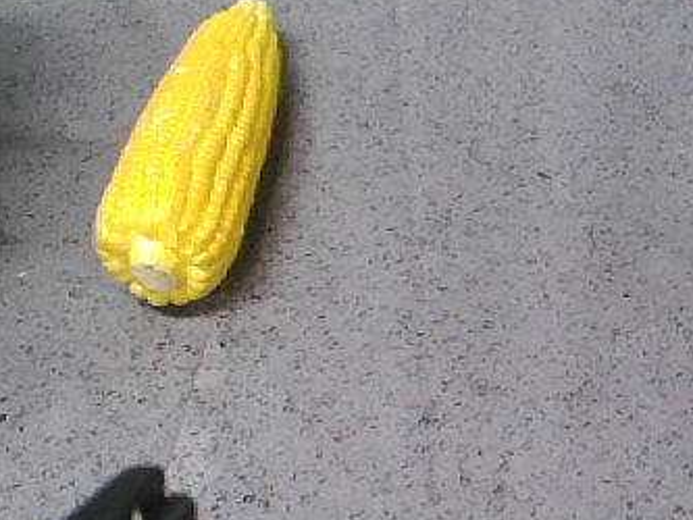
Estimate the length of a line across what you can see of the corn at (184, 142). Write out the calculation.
Physical size ≈ 5.0 cm
Edge pixels: (137, 122), (259, 175)
Size in the image = √((259 − 137)² + (175 − 122)²) = 133 px
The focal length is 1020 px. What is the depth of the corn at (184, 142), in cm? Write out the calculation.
Depth = focal length × physical size / size in the image = 1020 × 5.0 / 133 = 38.3 cm
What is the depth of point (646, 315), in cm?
38.4
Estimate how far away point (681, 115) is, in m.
0.47
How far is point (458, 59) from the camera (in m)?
0.50
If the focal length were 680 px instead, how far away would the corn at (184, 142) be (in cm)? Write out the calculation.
Depth = focal length × physical size / size in the image = 680 × 5.0 / 133 = 25.6 cm
